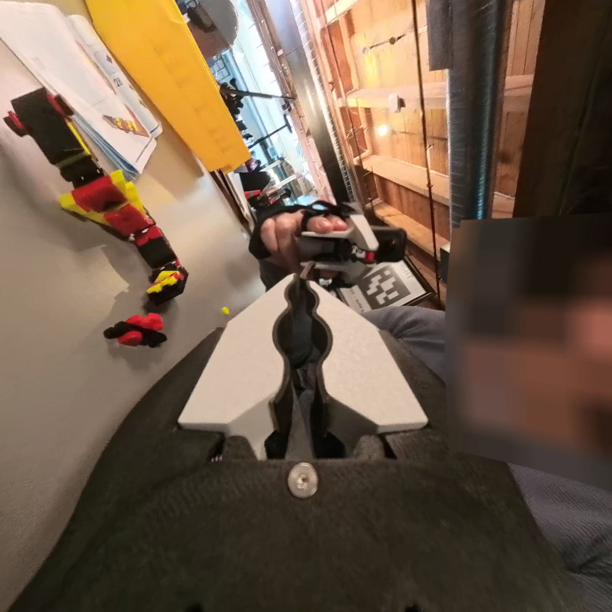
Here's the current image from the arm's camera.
Measured from the camera, the point at (545, 205) is 2.380 m away.
Measured from the camera, the point at (145, 123) is 0.297 m away.
Measured from the camera, the point at (108, 359) is 0.108 m away.
Measured from the camera, the point at (466, 110) is 2.176 m away.
Measured from the camera, the point at (458, 484) is 0.054 m away.
Measured from the camera, the point at (27, 391) is 0.077 m away.
The vector from the point at (27, 391) to the point at (361, 498) has a length of 0.099 m.
